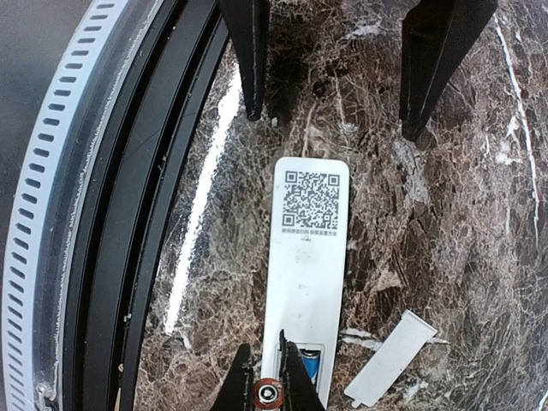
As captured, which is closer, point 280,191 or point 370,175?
point 280,191

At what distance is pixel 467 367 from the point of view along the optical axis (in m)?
0.142

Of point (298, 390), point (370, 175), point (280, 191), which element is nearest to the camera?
point (298, 390)

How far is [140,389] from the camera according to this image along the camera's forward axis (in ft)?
0.489

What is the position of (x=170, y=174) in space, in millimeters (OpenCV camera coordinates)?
(-53, -18, 157)

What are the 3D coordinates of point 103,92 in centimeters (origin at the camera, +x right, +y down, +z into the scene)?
(-10.4, -7.3, 15.8)

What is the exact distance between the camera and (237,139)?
0.514 feet

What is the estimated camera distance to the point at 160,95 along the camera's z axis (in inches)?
6.29

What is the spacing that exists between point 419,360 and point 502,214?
0.106 meters

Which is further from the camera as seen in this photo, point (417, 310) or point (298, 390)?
point (417, 310)

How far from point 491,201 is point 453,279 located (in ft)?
0.184

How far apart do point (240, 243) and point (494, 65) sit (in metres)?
0.221

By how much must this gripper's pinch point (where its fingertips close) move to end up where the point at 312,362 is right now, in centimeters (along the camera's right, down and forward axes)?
(2.2, 2.4, 3.4)

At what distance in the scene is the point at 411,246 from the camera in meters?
0.149

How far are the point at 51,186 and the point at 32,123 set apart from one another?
0.183 ft

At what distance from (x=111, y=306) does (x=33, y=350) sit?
0.293 ft

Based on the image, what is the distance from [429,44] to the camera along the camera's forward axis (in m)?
0.104

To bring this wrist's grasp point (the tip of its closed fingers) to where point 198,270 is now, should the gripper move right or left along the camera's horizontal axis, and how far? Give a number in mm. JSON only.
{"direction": "left", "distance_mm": 37}

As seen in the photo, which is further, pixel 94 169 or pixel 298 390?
pixel 94 169

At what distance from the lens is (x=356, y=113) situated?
6.11 inches

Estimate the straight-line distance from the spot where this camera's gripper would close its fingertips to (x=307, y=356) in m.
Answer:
0.045

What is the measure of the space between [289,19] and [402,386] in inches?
9.47

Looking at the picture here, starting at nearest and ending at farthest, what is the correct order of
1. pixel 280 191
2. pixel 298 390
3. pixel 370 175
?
1. pixel 298 390
2. pixel 280 191
3. pixel 370 175

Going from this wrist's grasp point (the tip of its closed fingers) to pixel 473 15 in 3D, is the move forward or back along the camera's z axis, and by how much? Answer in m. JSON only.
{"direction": "back", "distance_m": 0.017}

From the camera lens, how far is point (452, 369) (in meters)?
0.143

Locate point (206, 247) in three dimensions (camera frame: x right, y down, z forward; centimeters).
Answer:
(-3.2, 2.2, 15.3)

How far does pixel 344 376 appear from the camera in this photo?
146 millimetres
